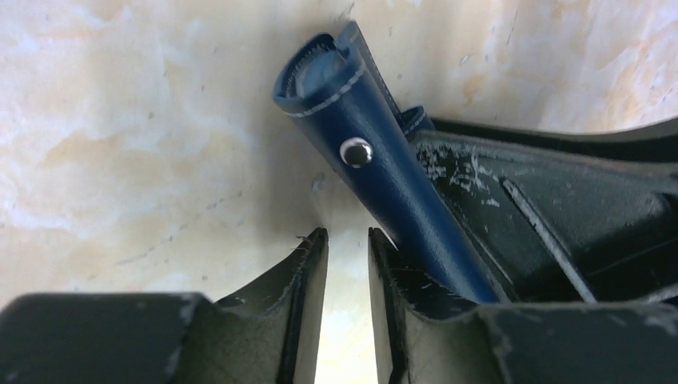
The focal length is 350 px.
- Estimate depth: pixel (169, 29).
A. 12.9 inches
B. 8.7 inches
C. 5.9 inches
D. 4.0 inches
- D
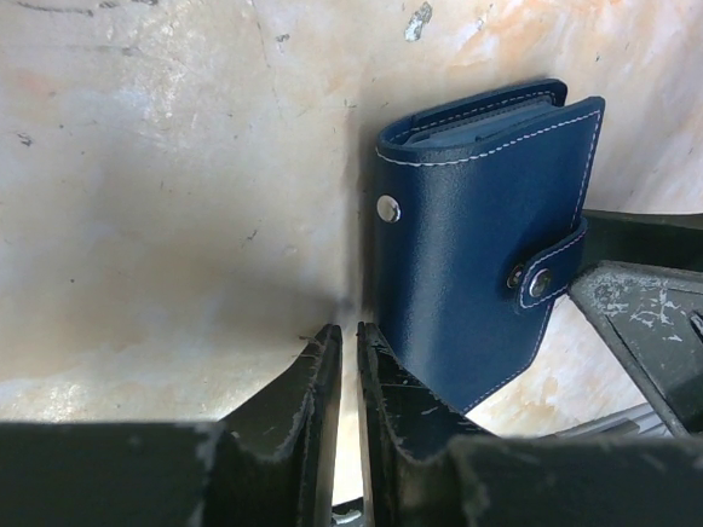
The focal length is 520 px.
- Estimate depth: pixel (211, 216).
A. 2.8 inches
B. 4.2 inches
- B
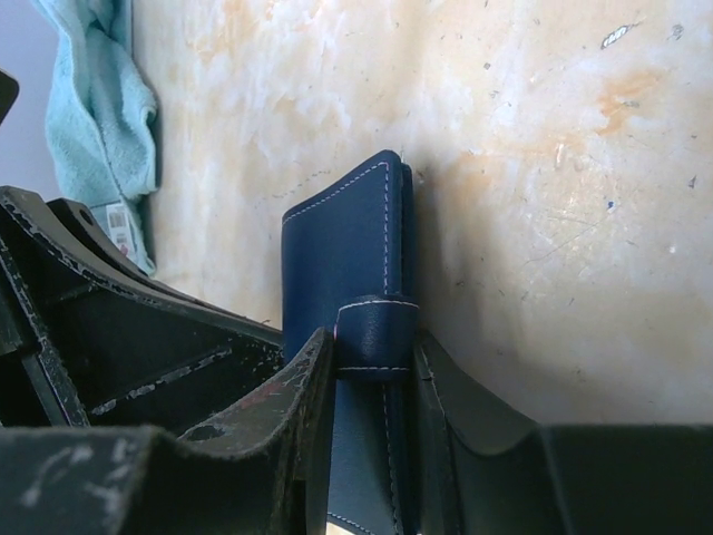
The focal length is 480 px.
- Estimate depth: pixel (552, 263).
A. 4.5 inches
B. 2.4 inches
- A
